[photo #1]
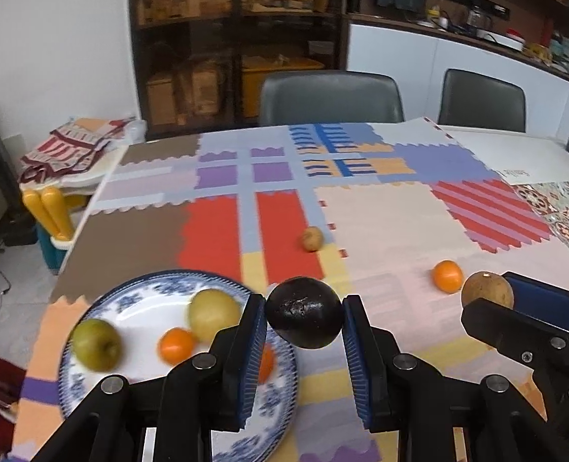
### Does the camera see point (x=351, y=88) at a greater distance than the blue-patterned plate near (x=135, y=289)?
Yes.

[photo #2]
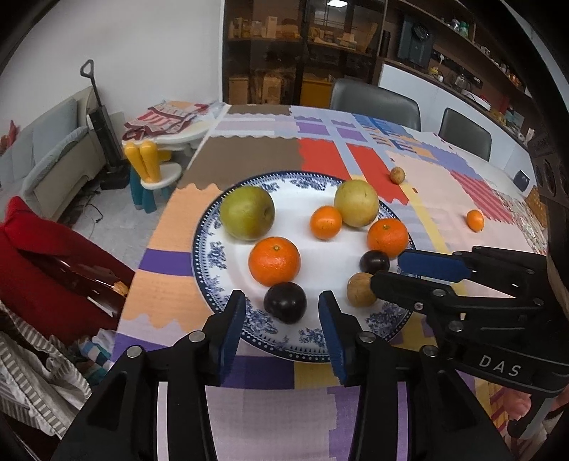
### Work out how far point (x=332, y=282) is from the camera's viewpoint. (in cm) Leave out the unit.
17.9

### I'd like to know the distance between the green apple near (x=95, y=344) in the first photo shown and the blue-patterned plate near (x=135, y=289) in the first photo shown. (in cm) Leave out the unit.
8.9

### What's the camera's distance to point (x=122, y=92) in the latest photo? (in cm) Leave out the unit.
101.9

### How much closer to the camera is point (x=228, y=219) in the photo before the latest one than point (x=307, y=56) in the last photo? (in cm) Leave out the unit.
49.9

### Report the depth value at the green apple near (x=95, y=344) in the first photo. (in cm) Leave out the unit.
20.7

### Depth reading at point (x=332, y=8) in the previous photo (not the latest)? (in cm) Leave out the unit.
99.1

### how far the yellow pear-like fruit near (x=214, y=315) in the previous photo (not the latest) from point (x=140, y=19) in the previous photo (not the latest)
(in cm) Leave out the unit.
122.0

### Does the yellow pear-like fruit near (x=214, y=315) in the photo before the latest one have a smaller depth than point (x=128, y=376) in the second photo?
No.

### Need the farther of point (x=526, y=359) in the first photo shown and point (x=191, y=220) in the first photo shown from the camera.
point (x=191, y=220) in the first photo shown

